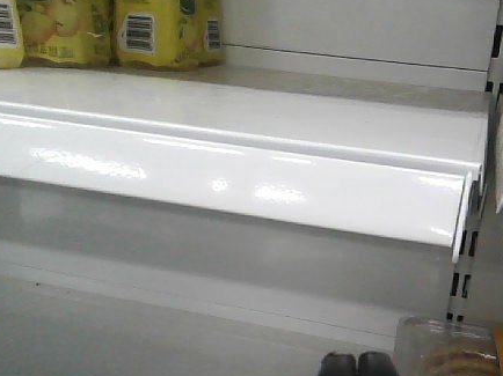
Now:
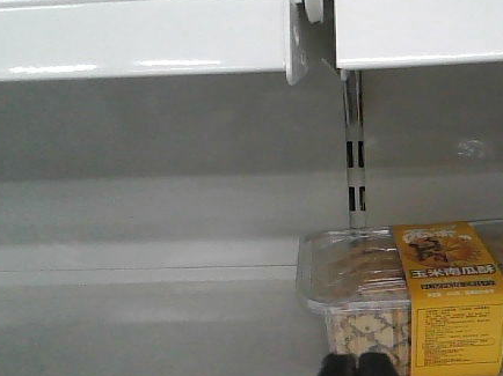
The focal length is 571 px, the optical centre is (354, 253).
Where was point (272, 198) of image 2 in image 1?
[377, 268]
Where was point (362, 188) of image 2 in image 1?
[467, 276]
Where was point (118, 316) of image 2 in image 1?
[212, 353]
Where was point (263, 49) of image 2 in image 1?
[434, 226]
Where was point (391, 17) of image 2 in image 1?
out of view
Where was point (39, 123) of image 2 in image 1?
hidden
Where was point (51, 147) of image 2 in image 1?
hidden
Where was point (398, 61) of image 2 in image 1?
out of view
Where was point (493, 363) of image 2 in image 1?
out of view
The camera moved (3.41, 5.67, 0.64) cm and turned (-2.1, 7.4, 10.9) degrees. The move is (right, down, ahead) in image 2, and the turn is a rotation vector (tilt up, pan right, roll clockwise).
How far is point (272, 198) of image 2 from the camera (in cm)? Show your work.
Match in image 1: (377, 268)
Lens distortion: small
With the camera's turn undone = (377, 268) rotated by (2.1, -7.4, -10.9) degrees = (304, 250)
Disparity in y = 250 - 198 = 52 px
Pixels from centre = 250 - 253 = -3 px
Depth = (focal length * move down - pixels from centre * move ahead) / disparity = (571 * 5.67 - (-3) * 0.64) / 52 = (3237.57 - (-1.92)) / 52 = 3239.49 / 52 = 62.3 cm
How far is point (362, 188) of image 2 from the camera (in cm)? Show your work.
Match in image 1: (467, 276)
Lens distortion: small
With the camera's turn undone = (467, 276) rotated by (2.1, -7.4, -10.9) degrees = (393, 240)
Disparity in y = 240 - 188 = 52 px
Pixels from centre = 240 - 253 = -13 px
Depth = (focal length * move down - pixels from centre * move ahead) / disparity = (571 * 5.67 - (-13) * 0.64) / 52 = (3237.57 - (-8.32)) / 52 = 3245.89 / 52 = 62.4 cm
